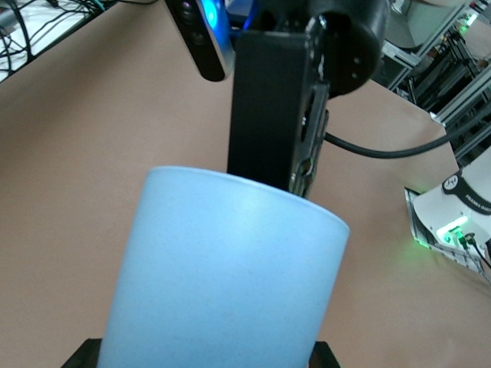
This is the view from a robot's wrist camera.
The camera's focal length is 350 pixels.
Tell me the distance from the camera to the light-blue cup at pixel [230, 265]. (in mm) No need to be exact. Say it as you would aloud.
One hundred eight millimetres
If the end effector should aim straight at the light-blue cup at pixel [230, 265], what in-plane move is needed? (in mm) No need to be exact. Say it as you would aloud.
Right by eleven millimetres / up by fifty-one millimetres
